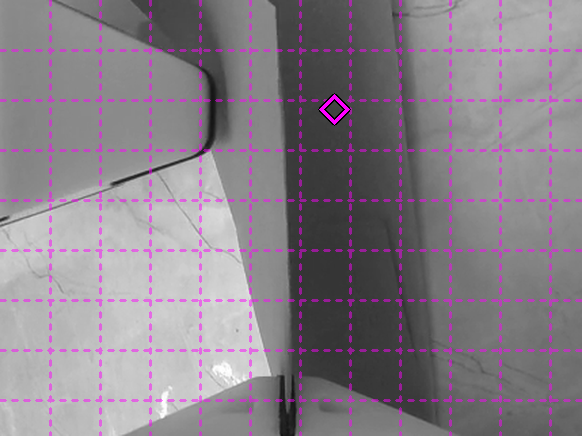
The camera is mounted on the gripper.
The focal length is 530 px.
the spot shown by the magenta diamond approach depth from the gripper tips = 21 millimeters
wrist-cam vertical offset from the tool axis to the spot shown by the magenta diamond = 47 millimeters up
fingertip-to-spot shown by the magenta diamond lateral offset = 8 millimeters to the right
